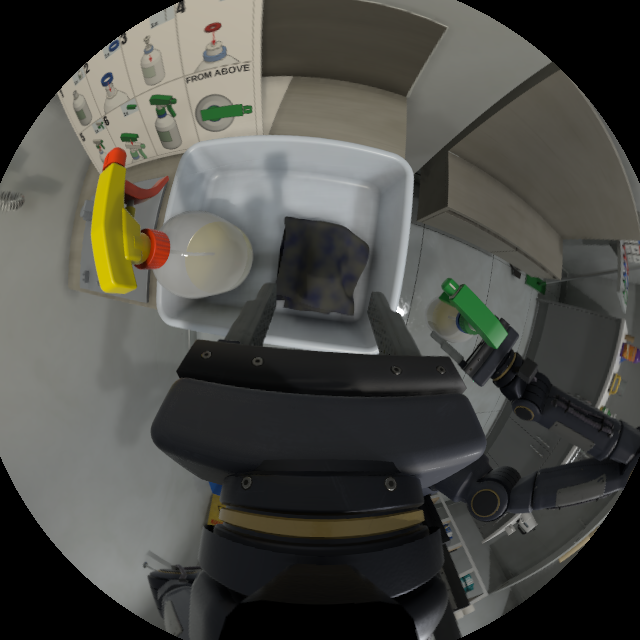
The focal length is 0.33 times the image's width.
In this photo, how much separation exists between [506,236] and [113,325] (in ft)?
4.609

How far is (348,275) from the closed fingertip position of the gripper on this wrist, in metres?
0.109

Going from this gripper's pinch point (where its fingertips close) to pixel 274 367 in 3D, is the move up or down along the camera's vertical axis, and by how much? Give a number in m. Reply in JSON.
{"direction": "down", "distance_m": 0.034}

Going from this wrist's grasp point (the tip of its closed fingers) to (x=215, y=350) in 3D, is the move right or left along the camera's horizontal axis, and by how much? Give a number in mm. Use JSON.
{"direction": "left", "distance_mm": 43}

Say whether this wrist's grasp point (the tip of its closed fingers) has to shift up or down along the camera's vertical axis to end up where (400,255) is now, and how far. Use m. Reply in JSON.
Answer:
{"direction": "up", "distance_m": 0.053}

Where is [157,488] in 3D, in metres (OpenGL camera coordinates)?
(-0.859, -0.891, -0.605)

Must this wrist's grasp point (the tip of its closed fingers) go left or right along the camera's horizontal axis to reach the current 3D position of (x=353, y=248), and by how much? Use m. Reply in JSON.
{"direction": "right", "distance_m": 0.038}

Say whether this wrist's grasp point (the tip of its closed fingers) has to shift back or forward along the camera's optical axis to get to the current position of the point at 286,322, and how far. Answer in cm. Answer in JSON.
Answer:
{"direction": "forward", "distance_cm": 9.4}

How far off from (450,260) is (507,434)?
63.72 inches

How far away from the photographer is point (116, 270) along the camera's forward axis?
7.8 cm

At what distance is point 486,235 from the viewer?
21.99 inches

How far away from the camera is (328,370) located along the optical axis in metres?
0.071

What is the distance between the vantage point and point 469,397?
1.260 m

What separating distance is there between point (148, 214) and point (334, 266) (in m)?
0.325

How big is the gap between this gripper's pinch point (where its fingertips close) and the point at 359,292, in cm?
12.7

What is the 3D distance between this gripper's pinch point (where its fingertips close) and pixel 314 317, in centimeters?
11.6

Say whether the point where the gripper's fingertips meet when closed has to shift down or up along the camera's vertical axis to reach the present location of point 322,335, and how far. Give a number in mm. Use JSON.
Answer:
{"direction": "down", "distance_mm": 35}

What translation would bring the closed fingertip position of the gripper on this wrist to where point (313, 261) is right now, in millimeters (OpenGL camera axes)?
(-10, 51, -77)

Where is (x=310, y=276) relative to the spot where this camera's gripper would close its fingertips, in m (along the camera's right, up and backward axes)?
(-0.014, 0.034, -0.081)

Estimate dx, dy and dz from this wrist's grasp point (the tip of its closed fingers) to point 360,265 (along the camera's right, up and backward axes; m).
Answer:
(0.047, 0.050, -0.087)
